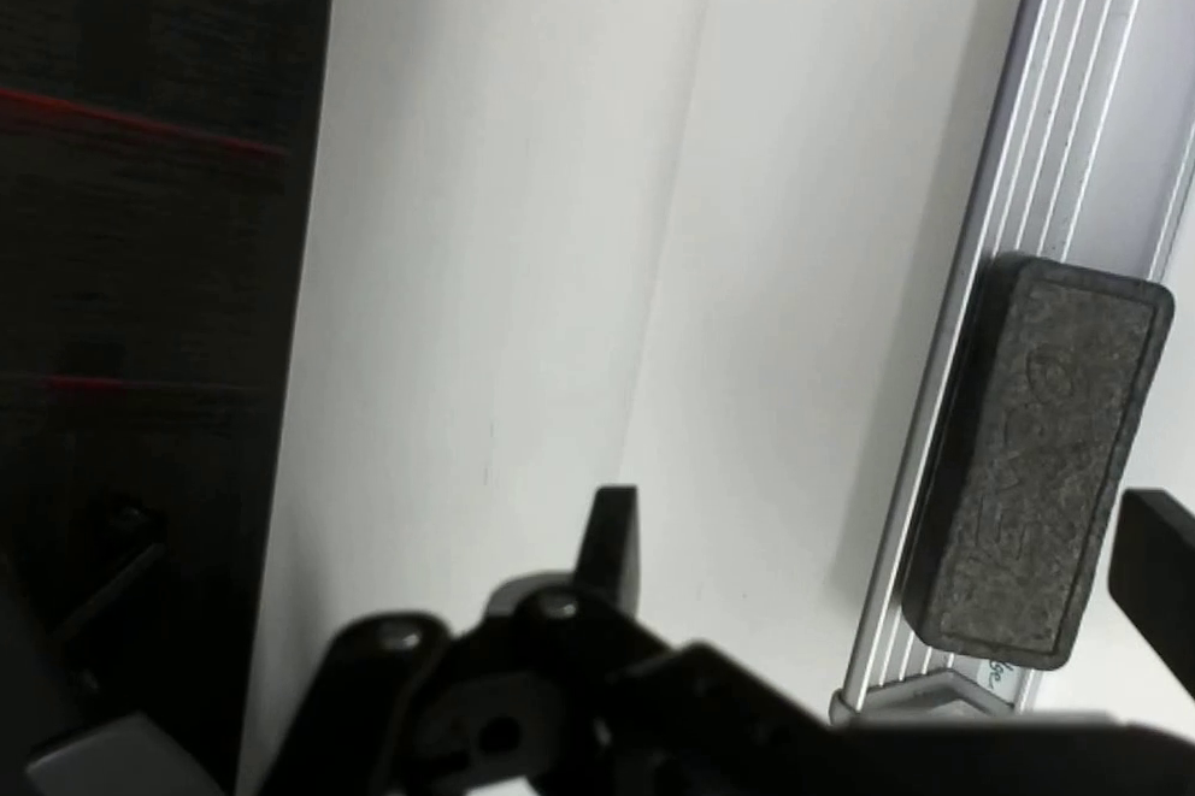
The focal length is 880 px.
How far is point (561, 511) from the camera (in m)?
0.56
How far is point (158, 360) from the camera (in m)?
1.02
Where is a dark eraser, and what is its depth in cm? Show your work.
Position in the image: (1063, 335)
Edge pixels: (967, 654), (1083, 269)
Size in pixels = sqrt((1083 - 967)^2 + (654 - 269)^2) = 402 px
Actual size ≈ 12.1 cm
Depth = focal length * actual size / size in pixels = 880 * 12.1 / 402 = 26.5 cm
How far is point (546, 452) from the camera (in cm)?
58.2
